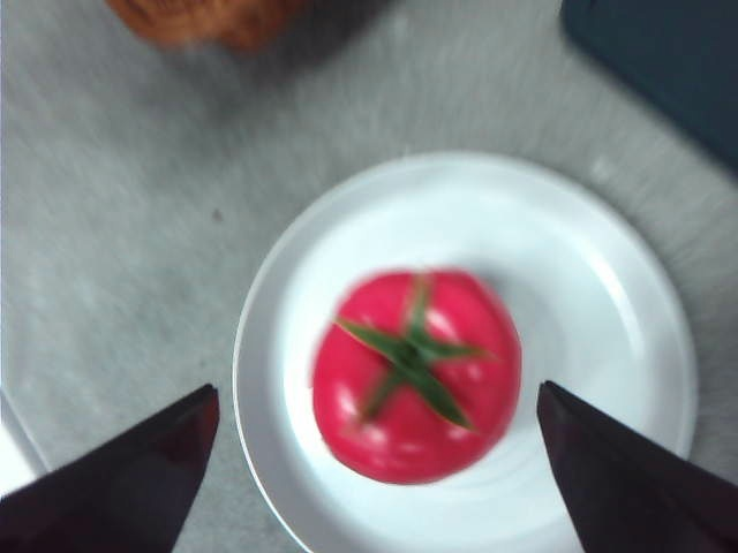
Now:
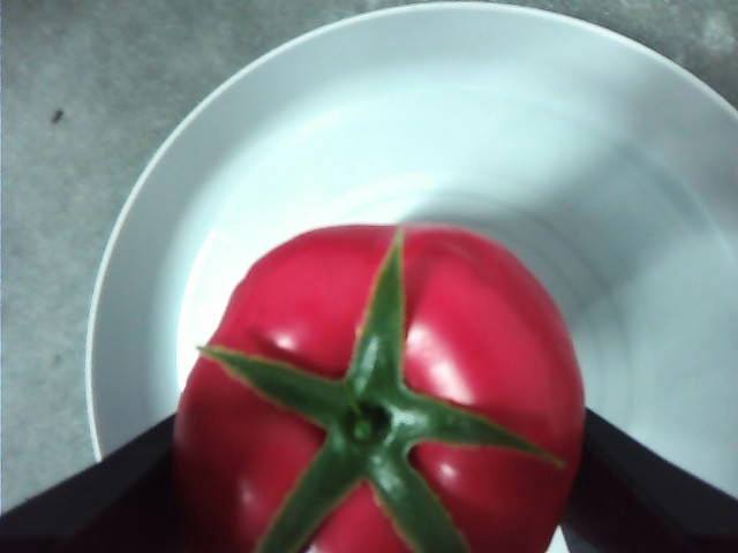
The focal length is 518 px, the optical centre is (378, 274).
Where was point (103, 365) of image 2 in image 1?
[242, 358]
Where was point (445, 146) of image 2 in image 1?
[448, 230]
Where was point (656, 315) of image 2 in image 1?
[573, 324]
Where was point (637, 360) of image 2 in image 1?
[564, 351]
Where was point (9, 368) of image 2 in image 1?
[169, 371]
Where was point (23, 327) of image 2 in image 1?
[182, 344]
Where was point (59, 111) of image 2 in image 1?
[218, 212]
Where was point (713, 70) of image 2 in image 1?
[597, 188]
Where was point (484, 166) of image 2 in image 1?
[471, 240]
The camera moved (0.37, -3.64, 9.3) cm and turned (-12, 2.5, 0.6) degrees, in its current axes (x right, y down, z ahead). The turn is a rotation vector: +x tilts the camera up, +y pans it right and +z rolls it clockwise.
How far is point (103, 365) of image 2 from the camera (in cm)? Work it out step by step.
Same point in image 1: (242, 358)
Lens distortion: small
Without the rotation = (242, 358) rotated by (12, -2.5, -0.6) degrees = (220, 251)
Disparity in x = 220 - 103 = 117 px
Pixels from centre = 220 - 378 = -158 px
Depth = (focal length × move right - pixels from centre × move ahead) / disparity = (518 × 0.37 - (-158) × 9.3) / 117 = (191.66 - (-1469.4)) / 117 = 1661.06 / 117 = 14.2 cm
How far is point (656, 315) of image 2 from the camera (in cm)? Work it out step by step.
Same point in image 1: (573, 324)
Lens distortion: small
Without the rotation = (573, 324) rotated by (12, -2.5, -0.6) degrees = (548, 213)
Disparity in x = 548 - 656 = -108 px
Pixels from centre = 548 - 378 = 170 px
Depth = (focal length × move right - pixels from centre × move ahead) / disparity = (518 × 0.37 - 170 × 9.3) / (-108) = (191.66 - 1581) / (-108) = -1389.34 / (-108) = 12.9 cm
